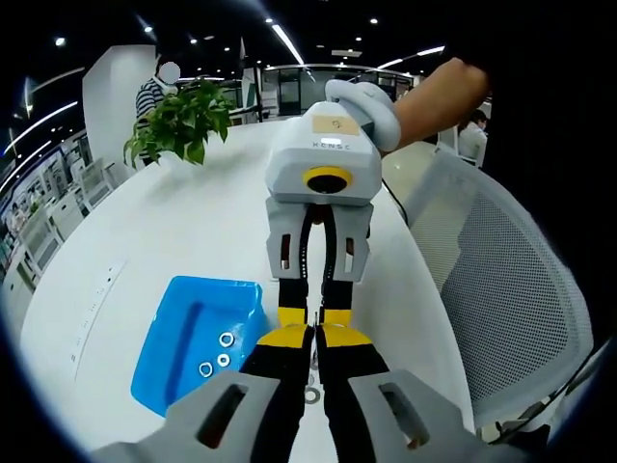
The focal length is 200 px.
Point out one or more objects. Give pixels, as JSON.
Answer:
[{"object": "mesh chair", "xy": [501, 280]}]

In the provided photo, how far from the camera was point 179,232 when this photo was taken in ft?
1.193

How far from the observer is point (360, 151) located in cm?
9.7

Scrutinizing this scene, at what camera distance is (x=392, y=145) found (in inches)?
4.60

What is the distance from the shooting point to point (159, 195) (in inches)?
20.42

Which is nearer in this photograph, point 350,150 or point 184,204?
point 350,150

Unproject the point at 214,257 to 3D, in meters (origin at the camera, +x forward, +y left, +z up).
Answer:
(0.312, 0.165, -0.041)

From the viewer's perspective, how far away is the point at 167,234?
359mm

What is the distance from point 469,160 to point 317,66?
510.4cm

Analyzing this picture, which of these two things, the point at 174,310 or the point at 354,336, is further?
the point at 174,310

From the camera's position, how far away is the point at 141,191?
57.0 cm

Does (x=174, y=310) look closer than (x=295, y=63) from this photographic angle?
Yes

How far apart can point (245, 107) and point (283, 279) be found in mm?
1978

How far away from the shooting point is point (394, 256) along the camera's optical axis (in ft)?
1.015

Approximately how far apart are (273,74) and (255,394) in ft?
21.418

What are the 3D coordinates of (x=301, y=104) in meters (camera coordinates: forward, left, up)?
(5.149, 0.336, 3.764)

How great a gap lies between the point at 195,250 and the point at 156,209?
0.903 ft

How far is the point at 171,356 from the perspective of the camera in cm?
16.4
